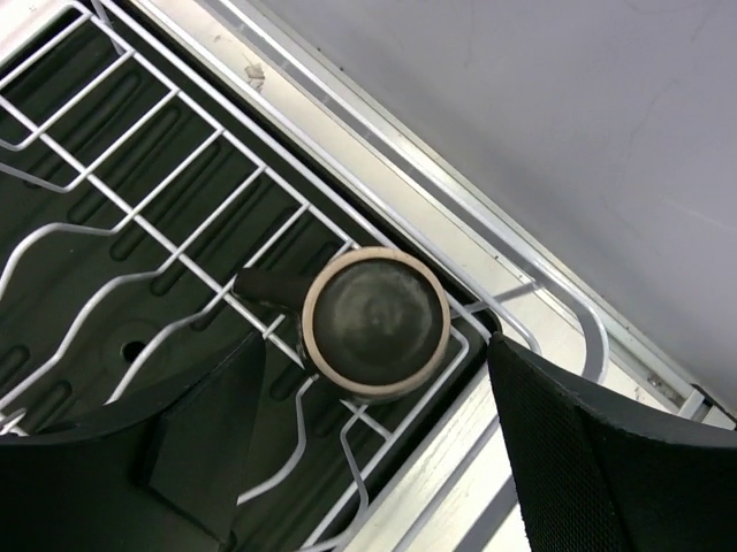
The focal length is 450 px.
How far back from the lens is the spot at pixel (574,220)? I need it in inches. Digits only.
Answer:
11.4
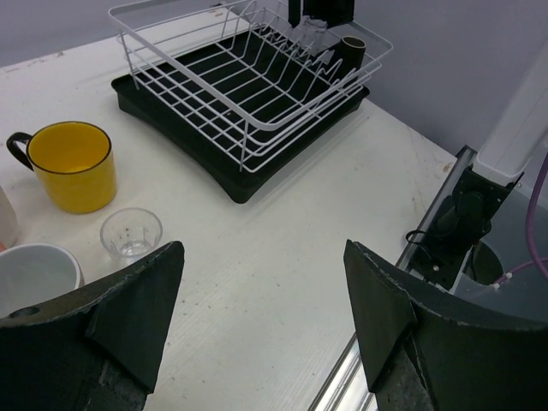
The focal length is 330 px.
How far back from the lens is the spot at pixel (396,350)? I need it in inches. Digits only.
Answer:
3.5
